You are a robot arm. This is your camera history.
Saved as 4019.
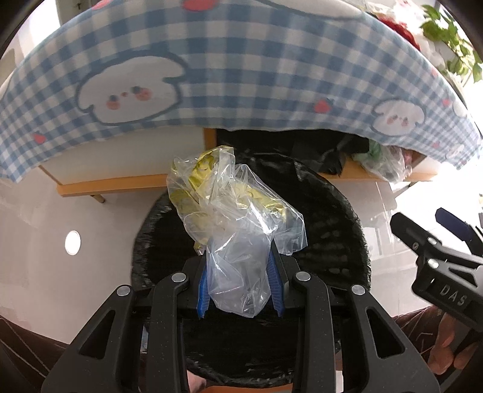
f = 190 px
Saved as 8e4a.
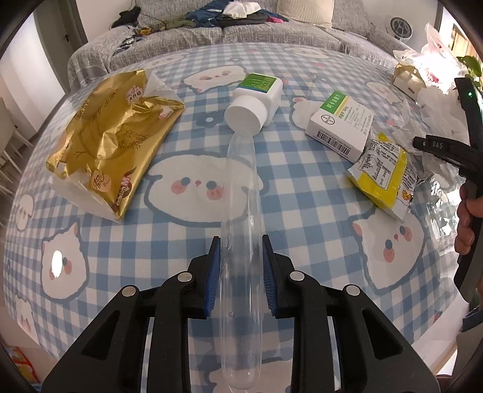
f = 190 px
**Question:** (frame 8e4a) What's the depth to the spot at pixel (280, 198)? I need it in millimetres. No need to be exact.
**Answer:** Relative to the camera, the spot at pixel (280, 198) sits at a depth of 148mm.

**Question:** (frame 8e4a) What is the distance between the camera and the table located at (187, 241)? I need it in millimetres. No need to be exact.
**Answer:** The scene depth at the table located at (187, 241) is 133mm.

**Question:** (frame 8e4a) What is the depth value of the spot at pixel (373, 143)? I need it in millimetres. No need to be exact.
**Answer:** In camera coordinates, the spot at pixel (373, 143) has a depth of 151mm.

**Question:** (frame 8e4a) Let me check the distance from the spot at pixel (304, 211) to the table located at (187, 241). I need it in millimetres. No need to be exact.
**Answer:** Measured point to point, the spot at pixel (304, 211) and the table located at (187, 241) are 94mm apart.

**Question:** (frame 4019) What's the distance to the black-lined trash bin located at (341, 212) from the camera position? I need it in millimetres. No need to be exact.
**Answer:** The distance between the lens and the black-lined trash bin located at (341, 212) is 218mm.

